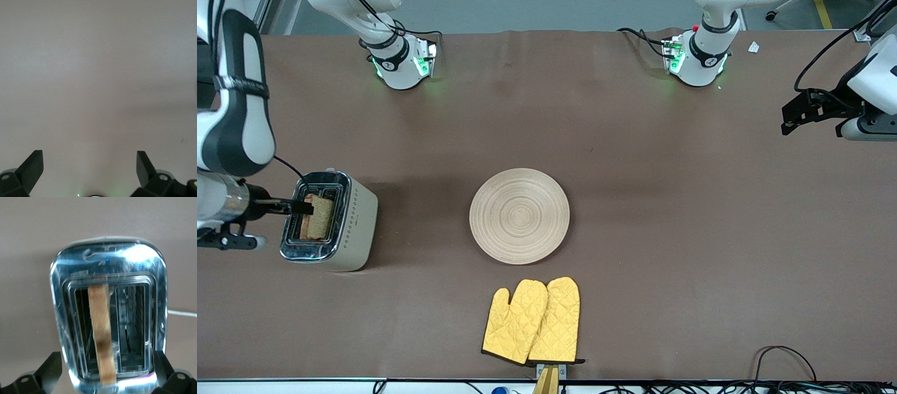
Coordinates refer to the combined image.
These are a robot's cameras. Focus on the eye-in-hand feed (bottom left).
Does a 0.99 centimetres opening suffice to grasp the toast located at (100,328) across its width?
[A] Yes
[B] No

[B]

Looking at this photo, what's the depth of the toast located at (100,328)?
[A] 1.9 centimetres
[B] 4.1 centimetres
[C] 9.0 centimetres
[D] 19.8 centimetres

[D]

